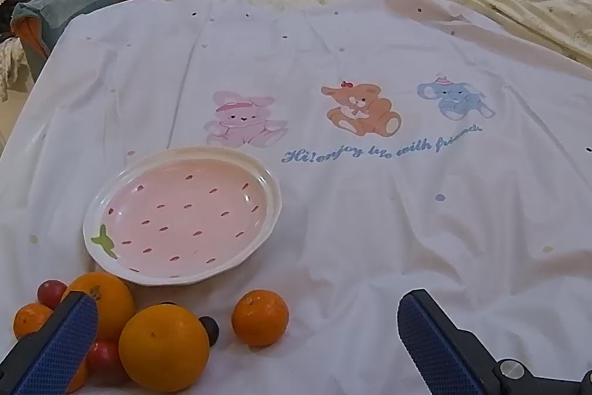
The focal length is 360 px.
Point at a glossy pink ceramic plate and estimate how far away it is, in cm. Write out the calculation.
Location: (182, 214)
Edge pixels: (88, 251), (275, 179)
Apparent size = √((275 - 88)² + (251 - 179)²) = 200 px
True size ≈ 19.9 cm
Distance = focal length · true size / apparent size = 360 · 19.9 / 200 = 35.8 cm
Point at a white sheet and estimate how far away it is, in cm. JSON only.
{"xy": [549, 227], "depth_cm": 27.1}
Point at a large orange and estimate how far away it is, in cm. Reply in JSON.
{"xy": [163, 345], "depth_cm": 21.9}
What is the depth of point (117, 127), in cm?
50.0
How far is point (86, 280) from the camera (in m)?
0.262
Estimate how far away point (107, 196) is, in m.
0.377
